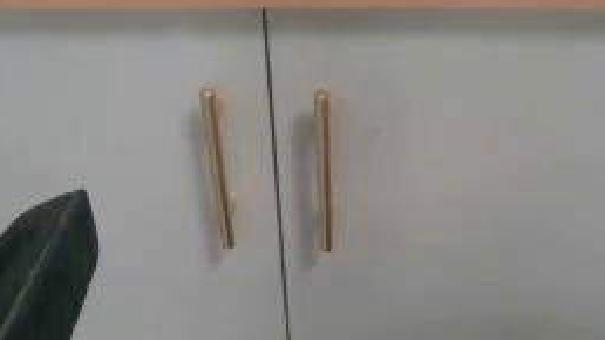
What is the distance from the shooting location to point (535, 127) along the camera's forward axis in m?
0.531

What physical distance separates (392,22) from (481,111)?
91 mm

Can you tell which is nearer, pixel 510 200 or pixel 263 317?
pixel 510 200

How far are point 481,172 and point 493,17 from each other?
0.397ft

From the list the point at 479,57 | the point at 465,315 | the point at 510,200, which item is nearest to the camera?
the point at 479,57

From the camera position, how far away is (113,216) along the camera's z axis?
0.605 meters

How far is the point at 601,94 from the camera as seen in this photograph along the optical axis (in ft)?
1.679

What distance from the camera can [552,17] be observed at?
0.479 meters

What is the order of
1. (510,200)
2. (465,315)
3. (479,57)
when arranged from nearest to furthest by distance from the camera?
1. (479,57)
2. (510,200)
3. (465,315)

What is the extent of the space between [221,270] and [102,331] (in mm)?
142

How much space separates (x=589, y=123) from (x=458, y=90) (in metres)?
0.095

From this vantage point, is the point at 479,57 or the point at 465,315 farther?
the point at 465,315

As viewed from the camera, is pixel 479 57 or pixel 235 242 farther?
pixel 235 242

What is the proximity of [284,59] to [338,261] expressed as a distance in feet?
0.614

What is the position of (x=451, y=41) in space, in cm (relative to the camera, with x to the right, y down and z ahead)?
(9.4, -8.0, 49.4)

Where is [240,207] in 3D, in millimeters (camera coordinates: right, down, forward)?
(-47, 30, 591)

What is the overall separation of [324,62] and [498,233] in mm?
199

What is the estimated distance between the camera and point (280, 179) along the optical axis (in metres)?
0.573

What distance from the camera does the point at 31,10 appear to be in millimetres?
500

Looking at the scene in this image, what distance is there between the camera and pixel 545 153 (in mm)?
544

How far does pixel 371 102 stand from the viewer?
1.728 feet

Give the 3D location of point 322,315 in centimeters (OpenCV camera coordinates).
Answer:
(1.7, 12.7, 66.4)

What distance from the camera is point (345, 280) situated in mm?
635
